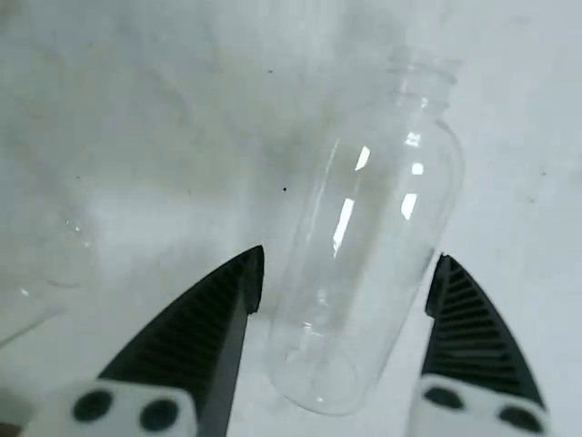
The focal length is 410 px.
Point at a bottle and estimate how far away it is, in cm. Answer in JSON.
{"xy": [386, 186], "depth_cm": 14.9}
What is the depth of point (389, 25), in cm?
13.0
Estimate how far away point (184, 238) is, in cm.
15.2
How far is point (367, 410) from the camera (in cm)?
19.4
